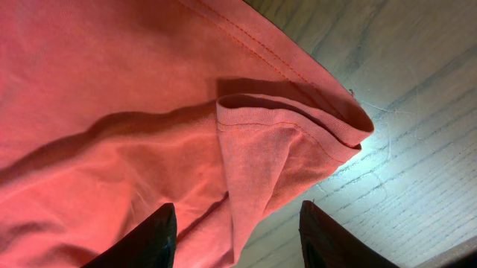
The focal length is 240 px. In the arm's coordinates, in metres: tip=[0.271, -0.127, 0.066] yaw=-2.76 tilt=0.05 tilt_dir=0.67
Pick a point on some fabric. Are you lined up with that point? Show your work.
Fabric: at (171, 107)
Where the gripper would land: (241, 144)
Error right in the image ≈ -0.046 m
Error up in the image ≈ 0.020 m
Image right, in the arm's axes = (cos(yaw), sin(yaw)) = (cos(-2.76), sin(-2.76)) = (-0.928, -0.372)
Image up, in the arm's axes = (-sin(yaw), cos(yaw)) = (0.372, -0.928)
Move = error right * image right + error up * image up = -0.046 * (-0.928, -0.372) + 0.020 * (0.372, -0.928) = (0.050, -0.001) m
Target = tip + move = (0.271, -0.127) + (0.050, -0.001) = (0.321, -0.128) m
Distance to move = sqrt(0.050^2 + (-0.001)^2) = 0.050 m
Lined up (within 0.02 m)? 0.050 >= 0.02, so no
